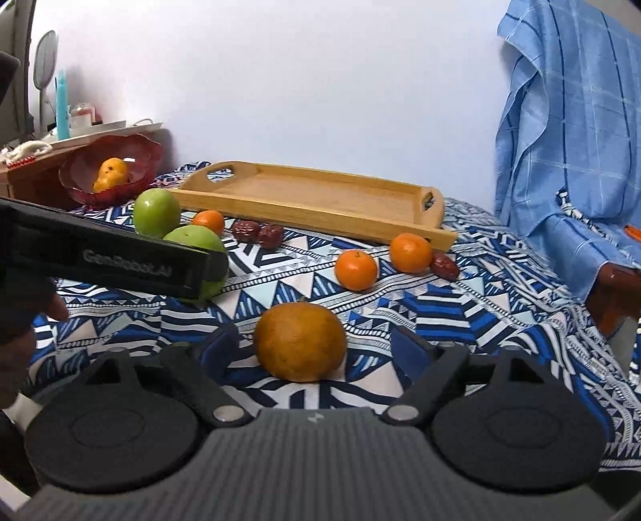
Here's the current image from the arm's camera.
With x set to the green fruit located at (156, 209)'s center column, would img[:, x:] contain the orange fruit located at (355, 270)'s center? yes
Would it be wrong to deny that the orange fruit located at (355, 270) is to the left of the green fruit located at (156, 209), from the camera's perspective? no
